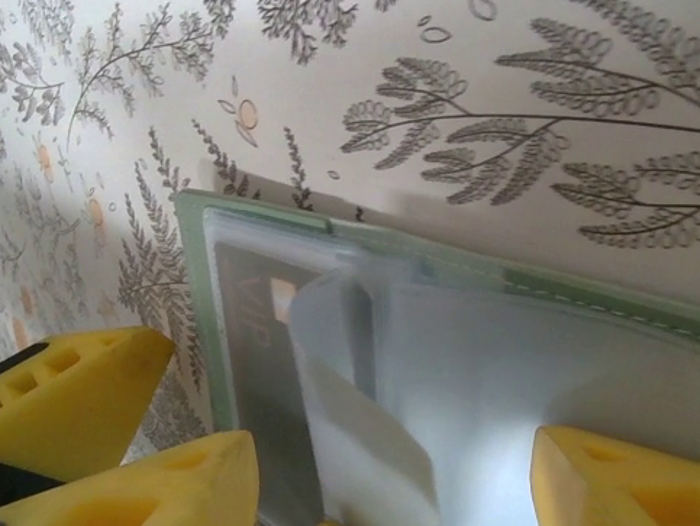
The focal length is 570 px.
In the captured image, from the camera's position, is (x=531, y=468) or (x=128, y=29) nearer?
(x=531, y=468)

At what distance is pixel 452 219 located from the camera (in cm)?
10.3

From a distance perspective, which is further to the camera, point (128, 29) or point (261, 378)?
point (128, 29)

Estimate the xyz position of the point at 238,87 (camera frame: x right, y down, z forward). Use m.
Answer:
(-0.028, -0.044, 0.142)

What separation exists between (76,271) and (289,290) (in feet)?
0.606

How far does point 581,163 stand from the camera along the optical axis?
82mm

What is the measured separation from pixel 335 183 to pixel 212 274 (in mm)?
54

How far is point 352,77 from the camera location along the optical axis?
11.2 centimetres

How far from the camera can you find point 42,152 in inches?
10.71

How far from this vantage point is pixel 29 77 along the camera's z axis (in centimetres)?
26.0

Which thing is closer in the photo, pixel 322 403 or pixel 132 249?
pixel 322 403

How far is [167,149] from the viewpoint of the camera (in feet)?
0.588

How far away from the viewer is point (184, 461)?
83 mm

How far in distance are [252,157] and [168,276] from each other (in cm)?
7.5

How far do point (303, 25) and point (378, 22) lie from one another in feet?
0.074

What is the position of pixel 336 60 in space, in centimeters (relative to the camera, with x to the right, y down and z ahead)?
(-0.3, -4.2, 11.5)

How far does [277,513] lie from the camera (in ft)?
0.573

